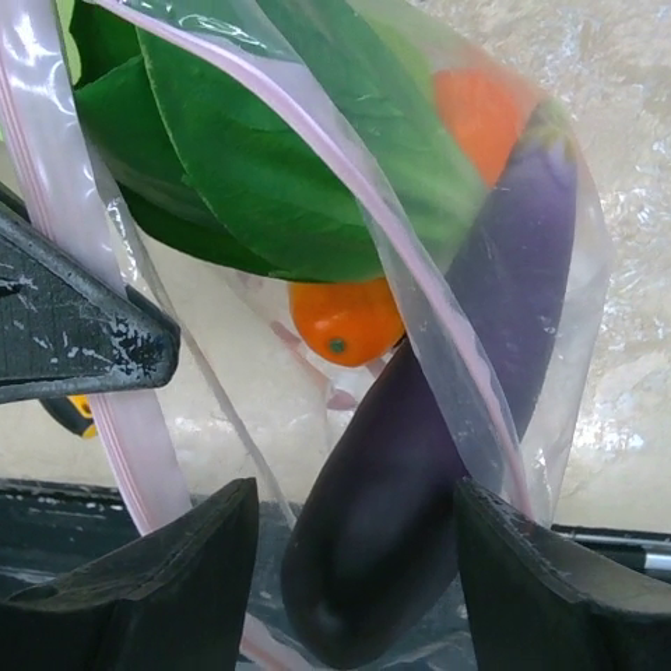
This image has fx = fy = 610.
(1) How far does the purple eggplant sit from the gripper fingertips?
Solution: ~18 millimeters.
